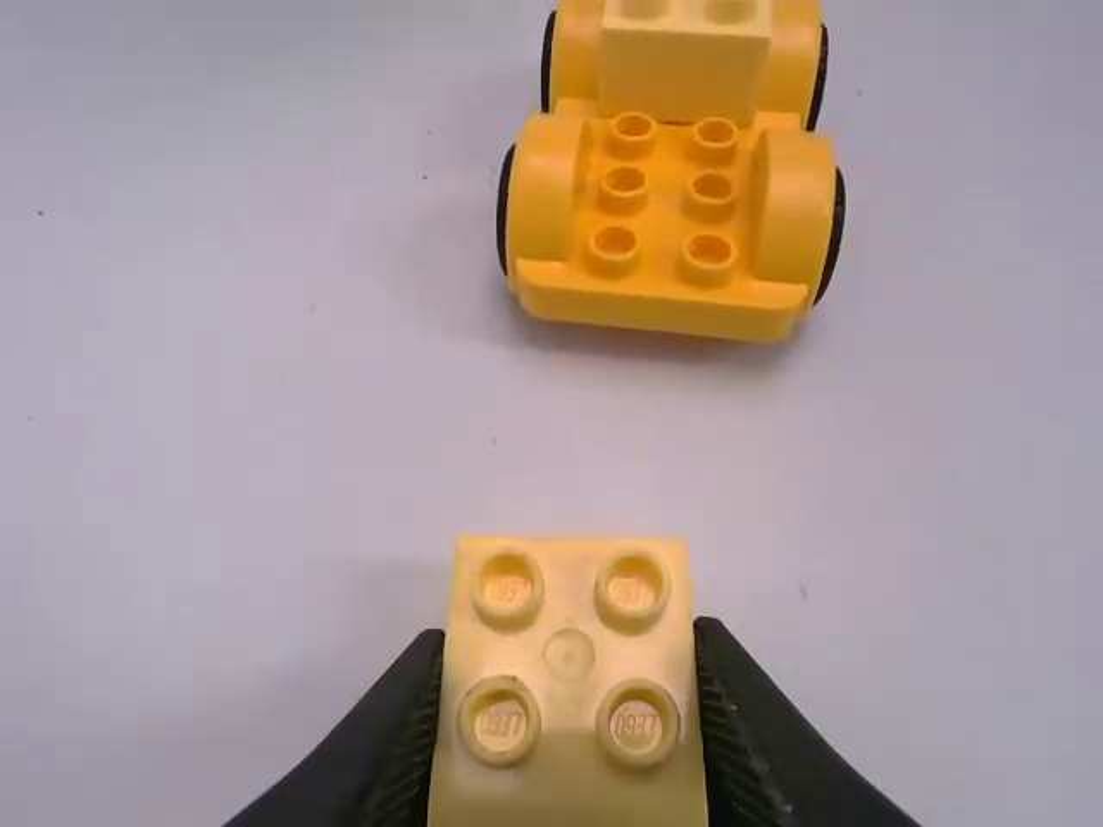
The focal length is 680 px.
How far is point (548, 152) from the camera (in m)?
0.117
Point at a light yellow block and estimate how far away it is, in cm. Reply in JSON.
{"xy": [569, 688], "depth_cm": 8.1}
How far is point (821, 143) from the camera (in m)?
0.116
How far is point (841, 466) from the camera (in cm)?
12.0
